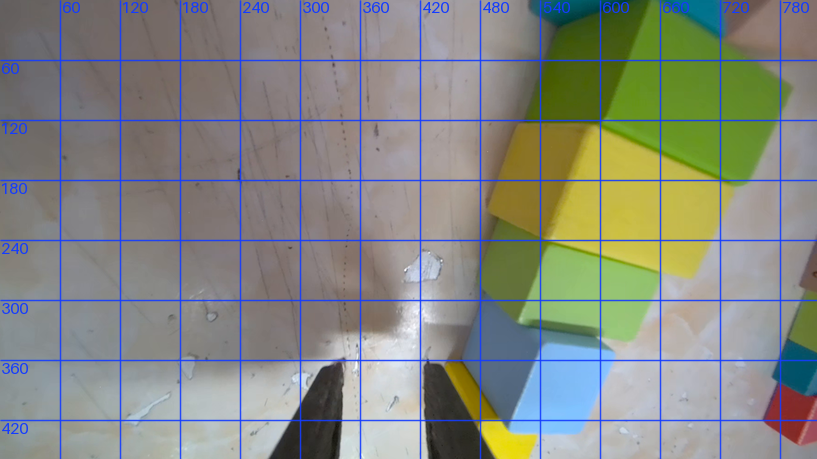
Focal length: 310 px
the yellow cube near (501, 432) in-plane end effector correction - 4 centimeters to the right; 2 centimeters down
